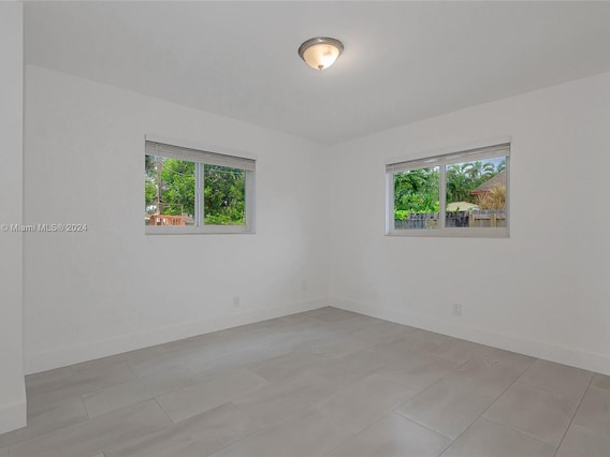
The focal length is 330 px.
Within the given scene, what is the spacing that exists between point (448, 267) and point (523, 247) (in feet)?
2.44

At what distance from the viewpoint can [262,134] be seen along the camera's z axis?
4190 millimetres

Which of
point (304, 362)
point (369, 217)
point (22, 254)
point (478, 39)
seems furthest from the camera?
point (369, 217)

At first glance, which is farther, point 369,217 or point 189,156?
point 369,217

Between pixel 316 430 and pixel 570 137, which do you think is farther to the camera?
pixel 570 137

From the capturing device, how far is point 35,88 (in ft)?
8.48

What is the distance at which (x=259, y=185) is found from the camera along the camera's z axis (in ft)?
13.7

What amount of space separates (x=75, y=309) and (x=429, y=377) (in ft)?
9.67

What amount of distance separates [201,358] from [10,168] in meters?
1.97

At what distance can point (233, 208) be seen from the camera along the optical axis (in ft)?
13.2

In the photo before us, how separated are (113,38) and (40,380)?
2.54m

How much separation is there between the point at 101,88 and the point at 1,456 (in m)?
2.73

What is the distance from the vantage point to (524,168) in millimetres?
3183

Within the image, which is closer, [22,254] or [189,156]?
[22,254]

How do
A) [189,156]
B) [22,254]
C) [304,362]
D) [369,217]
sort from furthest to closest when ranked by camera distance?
[369,217], [189,156], [304,362], [22,254]

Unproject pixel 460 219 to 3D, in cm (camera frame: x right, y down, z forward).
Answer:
(170, -10, 374)

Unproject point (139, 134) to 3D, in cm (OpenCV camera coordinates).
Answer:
(-159, -90, 314)

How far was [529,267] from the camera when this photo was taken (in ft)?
10.3

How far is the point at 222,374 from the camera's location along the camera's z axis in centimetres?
258

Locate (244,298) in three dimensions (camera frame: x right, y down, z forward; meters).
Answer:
(-0.74, 0.84, 3.99)

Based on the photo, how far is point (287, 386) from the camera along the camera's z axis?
2415mm

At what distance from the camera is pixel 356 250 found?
4.62 metres

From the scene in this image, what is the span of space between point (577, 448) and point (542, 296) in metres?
1.56
